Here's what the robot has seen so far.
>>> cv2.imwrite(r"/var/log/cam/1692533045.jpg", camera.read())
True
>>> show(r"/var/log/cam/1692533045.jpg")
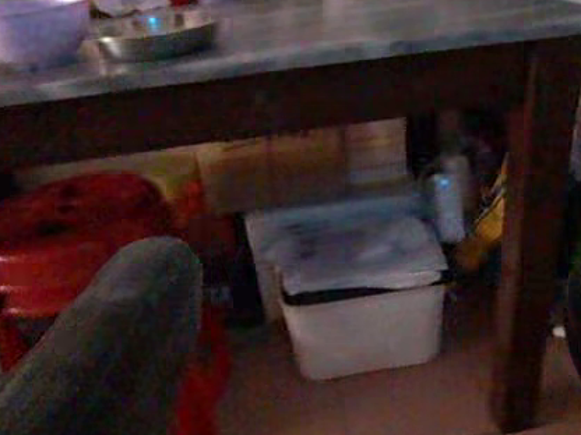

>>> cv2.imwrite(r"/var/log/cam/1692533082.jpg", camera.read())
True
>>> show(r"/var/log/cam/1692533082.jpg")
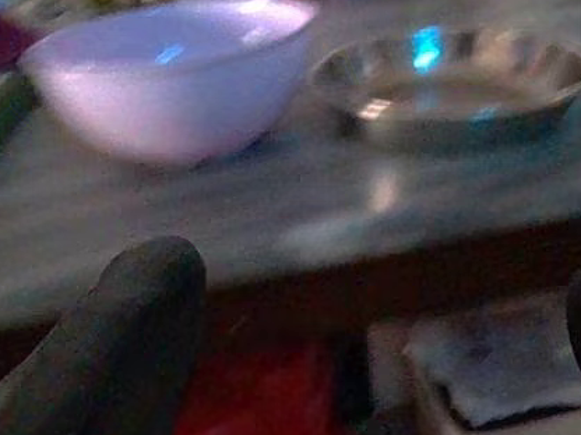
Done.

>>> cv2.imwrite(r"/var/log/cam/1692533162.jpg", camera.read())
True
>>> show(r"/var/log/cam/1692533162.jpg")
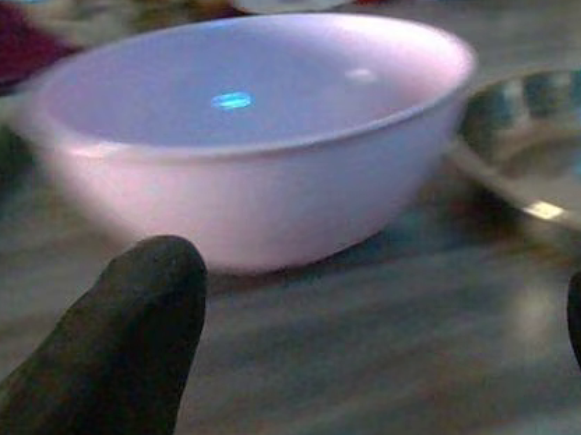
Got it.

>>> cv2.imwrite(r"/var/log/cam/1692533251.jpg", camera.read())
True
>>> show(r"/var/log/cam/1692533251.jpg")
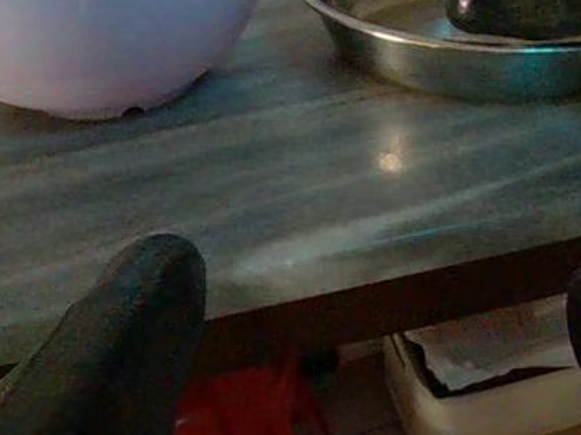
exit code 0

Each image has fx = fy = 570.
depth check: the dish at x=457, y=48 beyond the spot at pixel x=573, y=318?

Yep.

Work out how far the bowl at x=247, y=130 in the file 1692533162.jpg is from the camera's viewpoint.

I'd say 23.9 cm.

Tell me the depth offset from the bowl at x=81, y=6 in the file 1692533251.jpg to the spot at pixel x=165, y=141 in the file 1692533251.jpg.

By about 3.8 cm.

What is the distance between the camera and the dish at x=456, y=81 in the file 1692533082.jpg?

The depth is 35.1 cm.

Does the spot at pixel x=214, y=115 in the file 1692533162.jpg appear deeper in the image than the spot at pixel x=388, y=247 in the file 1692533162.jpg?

Yep.

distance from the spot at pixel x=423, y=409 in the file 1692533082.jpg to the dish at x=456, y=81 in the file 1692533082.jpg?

Looks like 68.2 cm.

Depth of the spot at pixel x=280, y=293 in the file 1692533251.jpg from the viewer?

15.7 cm from the camera.

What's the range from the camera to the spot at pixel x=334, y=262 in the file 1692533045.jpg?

Estimated at 110.5 cm.

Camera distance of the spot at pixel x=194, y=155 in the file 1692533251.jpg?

Roughly 18.9 cm from the viewpoint.

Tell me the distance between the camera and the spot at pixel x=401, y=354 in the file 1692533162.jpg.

Looks like 15.7 cm.

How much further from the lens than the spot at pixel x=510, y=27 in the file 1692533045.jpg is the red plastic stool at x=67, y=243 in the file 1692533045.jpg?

About 27.9 cm further away.

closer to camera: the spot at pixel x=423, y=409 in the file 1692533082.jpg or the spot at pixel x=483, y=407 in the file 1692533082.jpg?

The spot at pixel x=483, y=407 in the file 1692533082.jpg is closer to the camera.

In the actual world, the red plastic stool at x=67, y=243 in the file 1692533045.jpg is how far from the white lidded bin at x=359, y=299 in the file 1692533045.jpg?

Looks like 50.7 cm.

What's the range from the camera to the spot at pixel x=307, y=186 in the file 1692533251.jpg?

Around 17.2 cm.

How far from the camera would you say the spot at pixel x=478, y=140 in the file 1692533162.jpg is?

Maybe 22.7 cm.

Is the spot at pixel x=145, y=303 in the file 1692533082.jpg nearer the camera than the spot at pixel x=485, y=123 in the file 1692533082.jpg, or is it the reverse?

Going with the spot at pixel x=145, y=303 in the file 1692533082.jpg.

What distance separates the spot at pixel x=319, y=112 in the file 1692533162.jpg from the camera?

About 23.8 cm.

